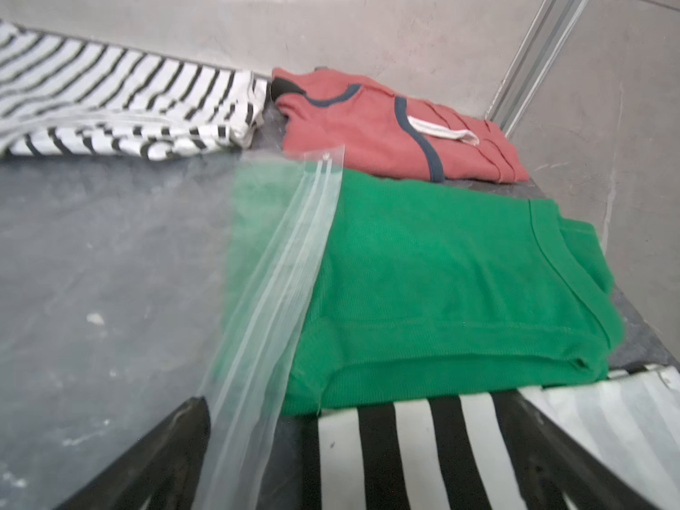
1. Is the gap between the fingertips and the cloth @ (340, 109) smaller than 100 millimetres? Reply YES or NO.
NO
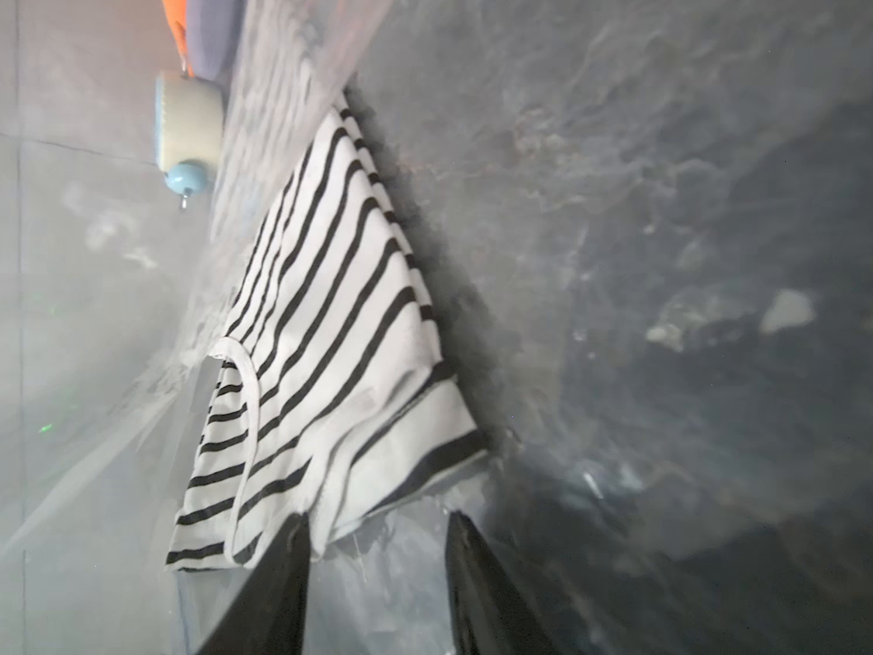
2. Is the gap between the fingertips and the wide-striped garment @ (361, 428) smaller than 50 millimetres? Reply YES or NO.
YES
